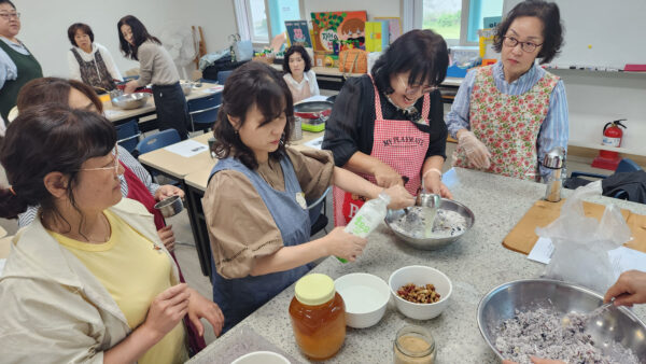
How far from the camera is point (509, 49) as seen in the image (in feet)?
5.74

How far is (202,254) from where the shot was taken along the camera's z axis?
272 cm

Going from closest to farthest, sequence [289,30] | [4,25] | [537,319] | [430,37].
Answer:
[537,319], [430,37], [4,25], [289,30]

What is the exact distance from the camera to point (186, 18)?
7879mm

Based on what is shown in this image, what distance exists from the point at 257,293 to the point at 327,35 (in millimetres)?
5517

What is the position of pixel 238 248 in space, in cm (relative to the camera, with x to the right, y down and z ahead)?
(-23, 18, 99)

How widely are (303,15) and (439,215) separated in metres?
5.82

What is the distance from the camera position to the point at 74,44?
432 cm

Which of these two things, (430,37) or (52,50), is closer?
(430,37)

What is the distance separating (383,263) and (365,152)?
2.06ft

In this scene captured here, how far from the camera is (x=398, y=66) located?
1.46 meters

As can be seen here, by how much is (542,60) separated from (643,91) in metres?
2.74

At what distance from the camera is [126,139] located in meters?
3.53

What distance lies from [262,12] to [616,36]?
5844 mm

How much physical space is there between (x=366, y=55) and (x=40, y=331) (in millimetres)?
4937

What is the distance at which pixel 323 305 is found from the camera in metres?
0.86

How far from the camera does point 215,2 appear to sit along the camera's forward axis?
7.52 metres

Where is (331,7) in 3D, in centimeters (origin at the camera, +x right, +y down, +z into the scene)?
(13, -280, 589)

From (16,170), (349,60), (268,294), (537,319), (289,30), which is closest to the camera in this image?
(16,170)

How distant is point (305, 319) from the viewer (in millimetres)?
862

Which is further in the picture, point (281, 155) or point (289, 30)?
point (289, 30)

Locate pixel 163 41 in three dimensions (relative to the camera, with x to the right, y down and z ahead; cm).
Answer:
(-329, -289, 757)

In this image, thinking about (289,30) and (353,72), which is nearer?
(353,72)
